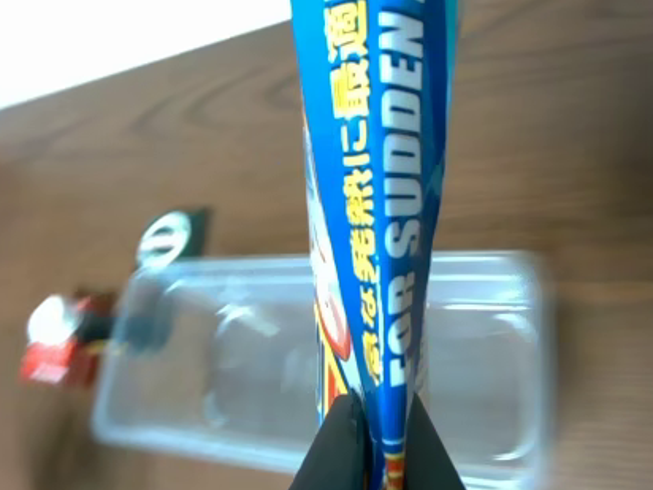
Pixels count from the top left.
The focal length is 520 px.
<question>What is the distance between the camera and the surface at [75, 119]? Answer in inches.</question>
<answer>29.2</answer>
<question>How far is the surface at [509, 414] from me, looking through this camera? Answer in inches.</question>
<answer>13.5</answer>
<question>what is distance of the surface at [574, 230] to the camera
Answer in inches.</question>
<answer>14.3</answer>
